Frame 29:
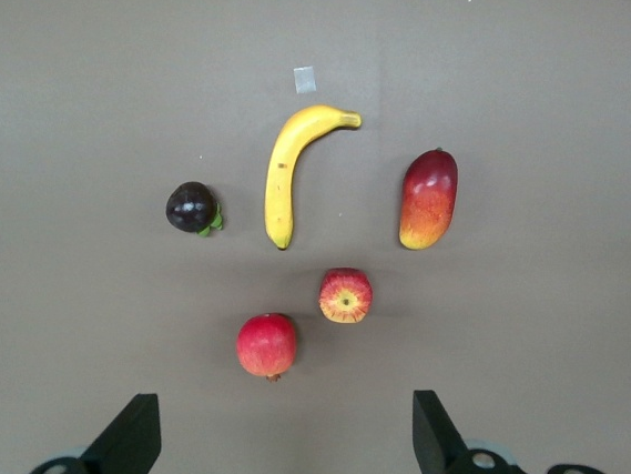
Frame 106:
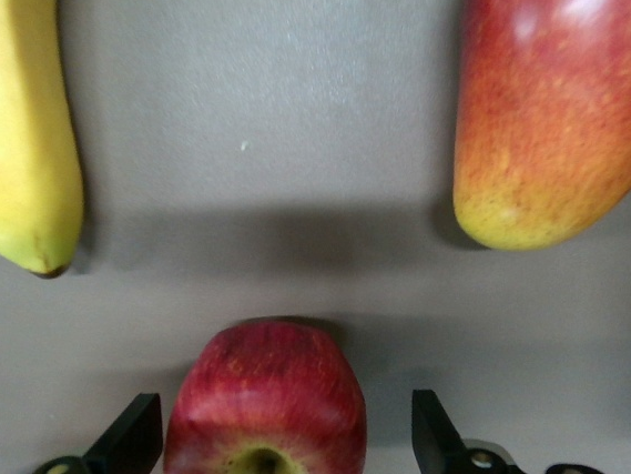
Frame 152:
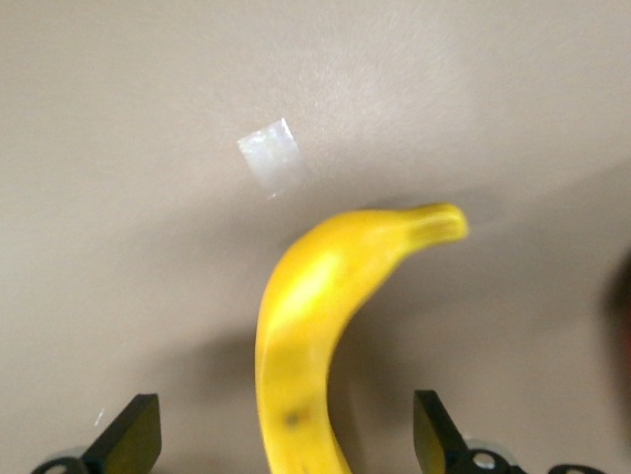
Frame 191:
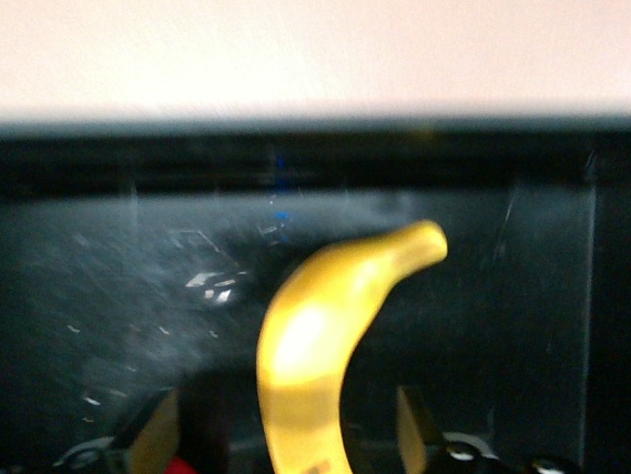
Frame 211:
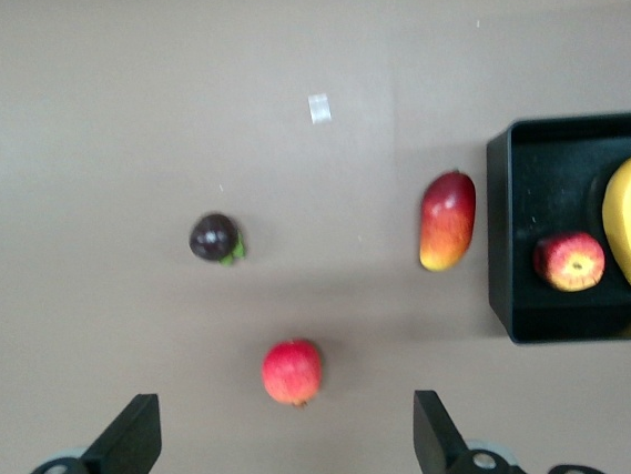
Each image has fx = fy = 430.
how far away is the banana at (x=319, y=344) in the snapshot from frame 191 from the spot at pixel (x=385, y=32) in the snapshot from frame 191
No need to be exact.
6 inches.

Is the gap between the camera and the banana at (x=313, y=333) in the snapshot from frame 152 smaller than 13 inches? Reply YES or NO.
YES.

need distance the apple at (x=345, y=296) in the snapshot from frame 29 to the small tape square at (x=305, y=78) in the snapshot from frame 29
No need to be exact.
11 inches.

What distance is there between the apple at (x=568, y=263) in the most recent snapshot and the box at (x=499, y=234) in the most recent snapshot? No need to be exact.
3 inches.

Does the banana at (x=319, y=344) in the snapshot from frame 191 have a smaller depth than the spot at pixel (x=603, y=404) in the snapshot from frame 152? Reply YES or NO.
YES.

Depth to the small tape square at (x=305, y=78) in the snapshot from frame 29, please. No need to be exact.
21 inches.

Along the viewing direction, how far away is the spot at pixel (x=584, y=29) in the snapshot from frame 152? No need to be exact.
7 inches.

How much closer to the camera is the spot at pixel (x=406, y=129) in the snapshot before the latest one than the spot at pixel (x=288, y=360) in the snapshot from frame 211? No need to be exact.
13 inches.

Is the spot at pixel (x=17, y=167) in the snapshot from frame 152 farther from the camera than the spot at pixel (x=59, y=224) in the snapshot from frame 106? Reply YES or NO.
YES.

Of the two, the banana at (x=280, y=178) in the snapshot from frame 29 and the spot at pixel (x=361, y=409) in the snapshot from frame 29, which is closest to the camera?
The banana at (x=280, y=178) in the snapshot from frame 29.

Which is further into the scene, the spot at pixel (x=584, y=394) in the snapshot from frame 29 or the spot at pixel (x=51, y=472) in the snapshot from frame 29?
The spot at pixel (x=584, y=394) in the snapshot from frame 29.

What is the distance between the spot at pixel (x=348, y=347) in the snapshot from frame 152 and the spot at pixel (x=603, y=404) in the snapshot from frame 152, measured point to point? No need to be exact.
5 inches.

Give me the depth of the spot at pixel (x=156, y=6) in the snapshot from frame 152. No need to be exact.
7 inches.

